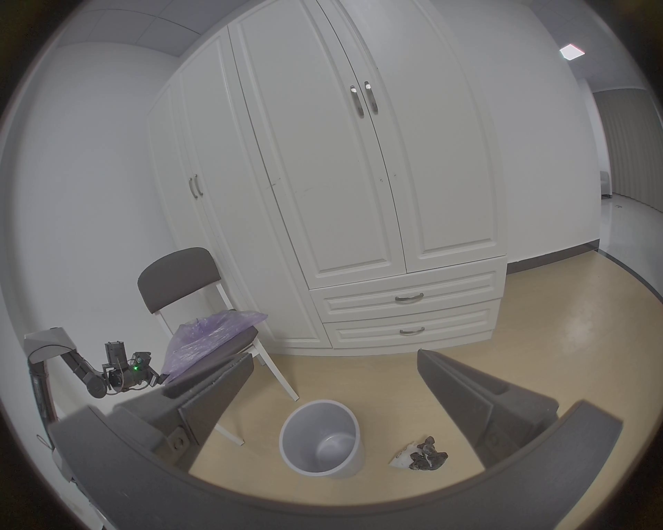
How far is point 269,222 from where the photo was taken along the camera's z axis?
26.29 inches

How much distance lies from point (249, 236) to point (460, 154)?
0.830m

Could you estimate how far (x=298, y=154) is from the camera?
21.27 inches

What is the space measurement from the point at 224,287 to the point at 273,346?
0.453 m

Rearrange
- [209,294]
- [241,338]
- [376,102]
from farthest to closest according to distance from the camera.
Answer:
[209,294]
[241,338]
[376,102]

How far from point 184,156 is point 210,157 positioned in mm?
208

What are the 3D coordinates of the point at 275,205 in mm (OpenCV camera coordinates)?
(-210, -223, 635)

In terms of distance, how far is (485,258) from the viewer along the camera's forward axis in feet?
1.709

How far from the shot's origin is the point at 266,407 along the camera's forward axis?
2.275 ft

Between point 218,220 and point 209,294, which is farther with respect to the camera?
point 209,294

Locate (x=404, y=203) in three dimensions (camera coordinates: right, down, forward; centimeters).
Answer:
(23.4, -19.9, 53.0)

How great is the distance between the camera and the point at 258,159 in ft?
1.884

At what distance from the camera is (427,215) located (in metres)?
0.526

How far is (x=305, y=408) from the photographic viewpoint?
45.5 centimetres

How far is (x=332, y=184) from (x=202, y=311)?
131.5 cm

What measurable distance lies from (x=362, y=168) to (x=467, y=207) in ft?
1.199

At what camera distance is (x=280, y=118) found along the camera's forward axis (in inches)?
19.56

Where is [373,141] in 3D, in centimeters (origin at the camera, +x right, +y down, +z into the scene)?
(12.9, -37.9, 47.5)

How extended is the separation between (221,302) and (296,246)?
0.657 meters

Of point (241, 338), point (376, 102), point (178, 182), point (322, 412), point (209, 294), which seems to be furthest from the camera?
point (209, 294)

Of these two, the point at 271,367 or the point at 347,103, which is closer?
the point at 347,103

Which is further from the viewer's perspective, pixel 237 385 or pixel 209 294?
pixel 209 294

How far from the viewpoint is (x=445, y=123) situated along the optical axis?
393 mm
